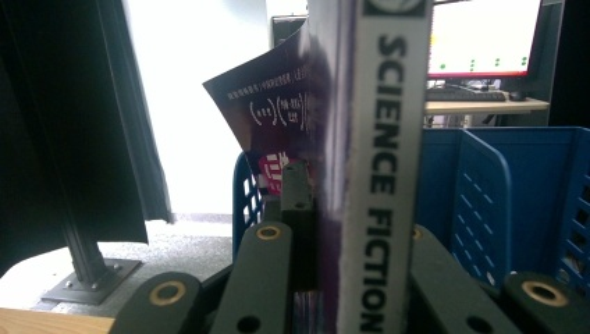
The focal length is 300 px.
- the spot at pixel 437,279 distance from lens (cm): 6.0
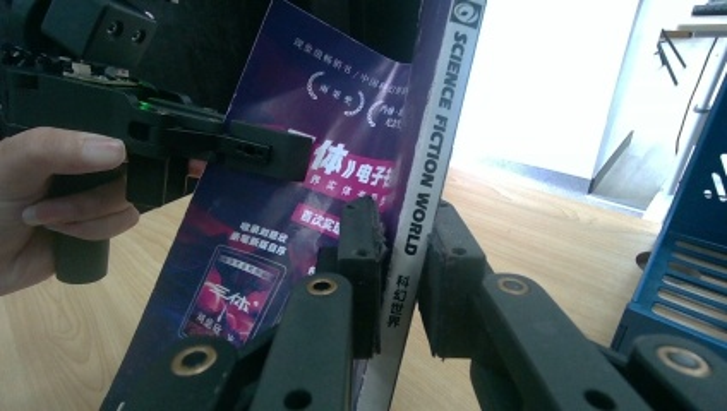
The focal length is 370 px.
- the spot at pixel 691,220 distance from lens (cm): 37.5
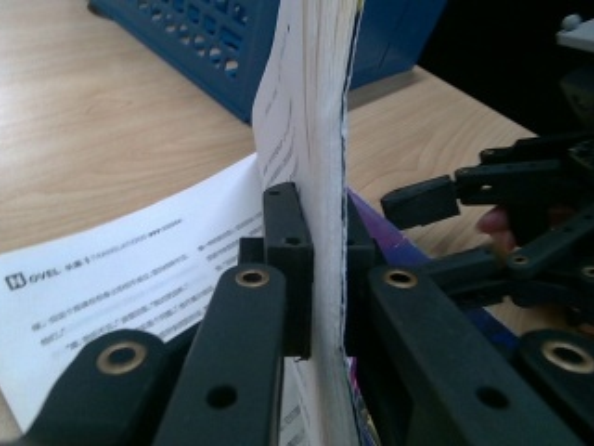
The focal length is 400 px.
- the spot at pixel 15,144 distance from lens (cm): 21.2
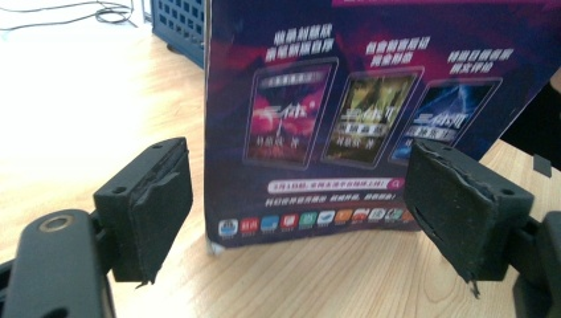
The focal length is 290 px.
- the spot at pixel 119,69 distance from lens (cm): 34.5
